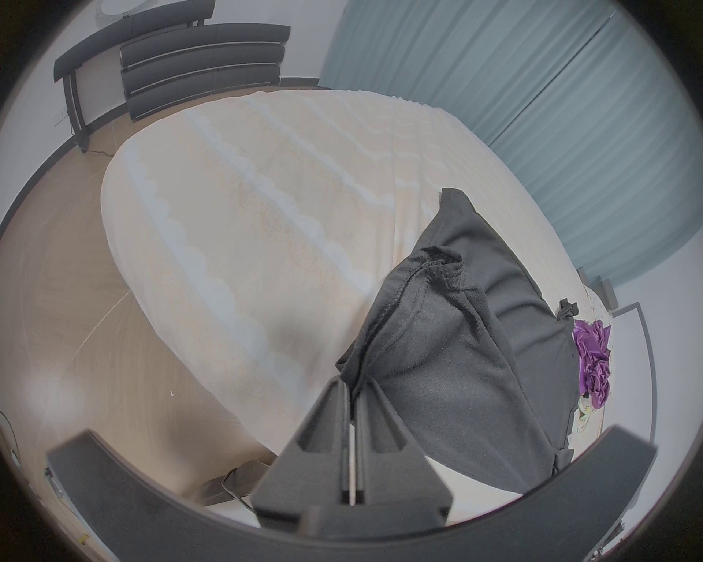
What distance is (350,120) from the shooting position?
23.6cm

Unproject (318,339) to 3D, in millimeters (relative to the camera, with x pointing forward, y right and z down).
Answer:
(107, -19, 34)

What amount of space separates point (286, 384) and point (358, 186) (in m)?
0.176

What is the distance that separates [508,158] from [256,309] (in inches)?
67.58

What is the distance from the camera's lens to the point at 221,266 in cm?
10.0

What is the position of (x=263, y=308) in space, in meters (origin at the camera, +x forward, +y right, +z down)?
(0.102, -0.050, 0.016)

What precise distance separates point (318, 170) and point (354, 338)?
0.152 m

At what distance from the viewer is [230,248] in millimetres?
105

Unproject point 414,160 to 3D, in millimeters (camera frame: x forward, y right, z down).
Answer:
(246, 94, -178)

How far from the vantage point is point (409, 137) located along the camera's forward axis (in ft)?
0.947

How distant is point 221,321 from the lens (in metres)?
0.091

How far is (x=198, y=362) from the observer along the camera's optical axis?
0.292 ft

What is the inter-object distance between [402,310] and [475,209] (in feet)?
0.881

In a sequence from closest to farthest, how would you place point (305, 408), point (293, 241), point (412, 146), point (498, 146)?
1. point (305, 408)
2. point (293, 241)
3. point (412, 146)
4. point (498, 146)

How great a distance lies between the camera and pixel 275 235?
0.121 m

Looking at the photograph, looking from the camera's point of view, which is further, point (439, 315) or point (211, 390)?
point (439, 315)

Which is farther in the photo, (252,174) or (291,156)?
(291,156)

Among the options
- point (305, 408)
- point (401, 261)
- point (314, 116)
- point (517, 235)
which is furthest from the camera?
point (517, 235)

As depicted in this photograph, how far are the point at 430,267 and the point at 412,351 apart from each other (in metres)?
0.064

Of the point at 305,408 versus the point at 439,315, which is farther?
the point at 439,315

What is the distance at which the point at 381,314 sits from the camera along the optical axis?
0.116m

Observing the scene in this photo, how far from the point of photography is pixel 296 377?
96 mm

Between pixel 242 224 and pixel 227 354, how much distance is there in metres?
0.082
